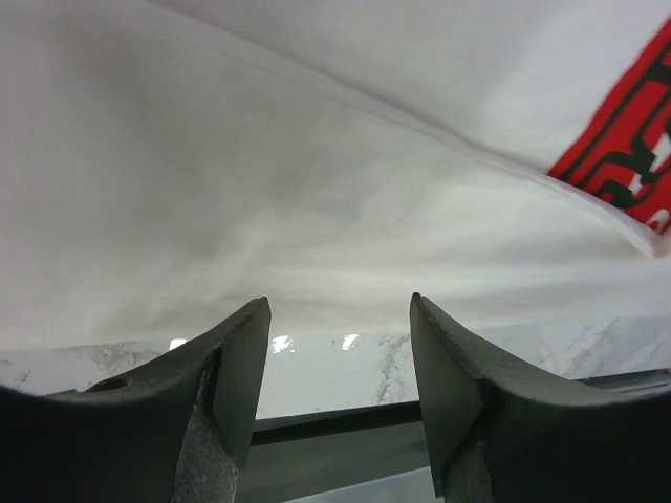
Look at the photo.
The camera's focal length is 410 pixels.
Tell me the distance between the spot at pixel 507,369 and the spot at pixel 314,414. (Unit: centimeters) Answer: 23 centimeters
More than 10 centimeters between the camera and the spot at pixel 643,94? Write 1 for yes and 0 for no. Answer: 1
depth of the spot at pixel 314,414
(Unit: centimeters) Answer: 29 centimeters
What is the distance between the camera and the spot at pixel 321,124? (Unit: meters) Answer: 0.13 meters
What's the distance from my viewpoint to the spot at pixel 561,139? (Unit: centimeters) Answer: 18 centimeters
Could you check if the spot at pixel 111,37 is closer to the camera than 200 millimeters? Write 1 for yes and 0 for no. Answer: 1
